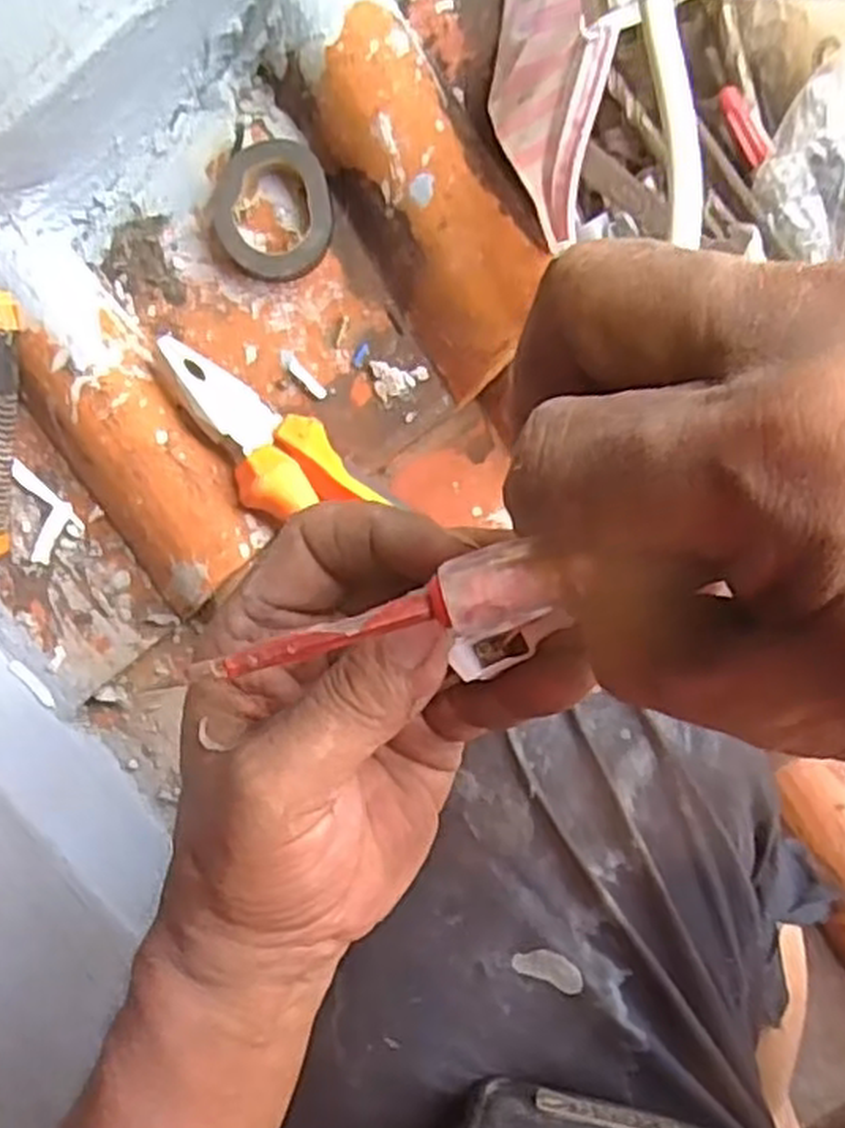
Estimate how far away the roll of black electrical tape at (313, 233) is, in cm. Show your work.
Edge pixels: (271, 137), (270, 283)
Physical span ≈ 6.8 cm
Span in pixels = √((271 - 270)² + (283 - 137)²) = 146 px
Focal length ≈ 890 px
Depth = focal length × physical span / span in pixels = 890 × 6.8 / 146 = 41.5 cm
